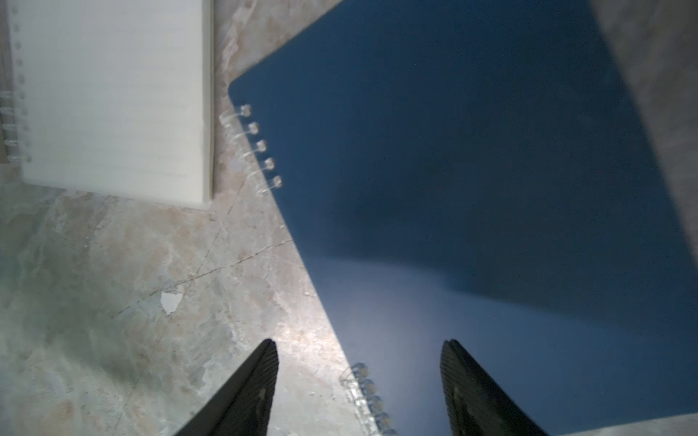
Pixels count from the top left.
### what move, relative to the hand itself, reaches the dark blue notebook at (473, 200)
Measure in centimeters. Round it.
6 cm right, 4 cm up, 4 cm forward.

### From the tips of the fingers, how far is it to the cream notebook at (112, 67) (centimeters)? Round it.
21 cm.

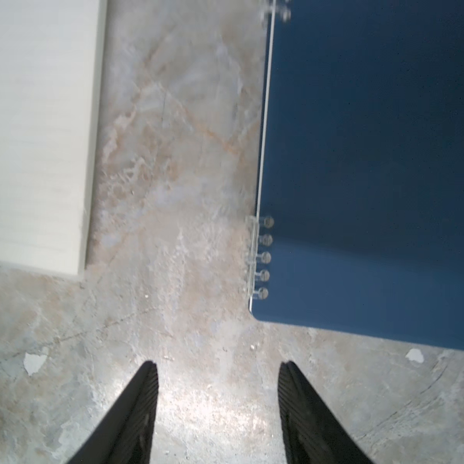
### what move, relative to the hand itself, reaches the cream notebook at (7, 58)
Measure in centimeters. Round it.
14 cm left, 11 cm up, 14 cm forward.

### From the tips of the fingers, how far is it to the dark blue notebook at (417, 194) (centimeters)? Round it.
13 cm.

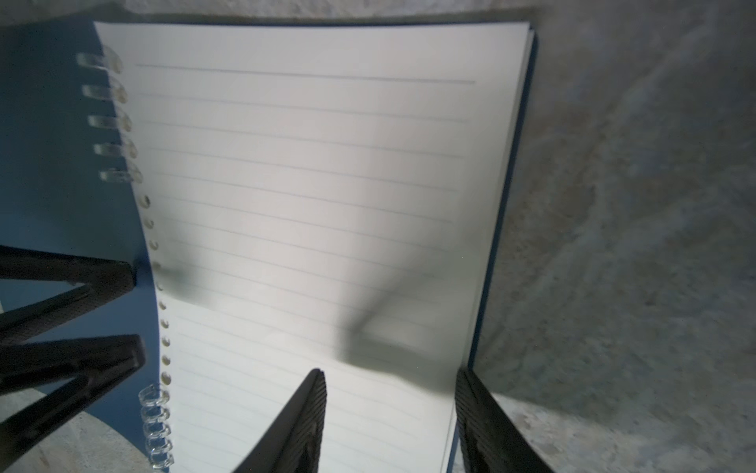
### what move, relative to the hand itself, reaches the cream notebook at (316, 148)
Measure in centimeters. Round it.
2 cm left, 7 cm up, 3 cm forward.

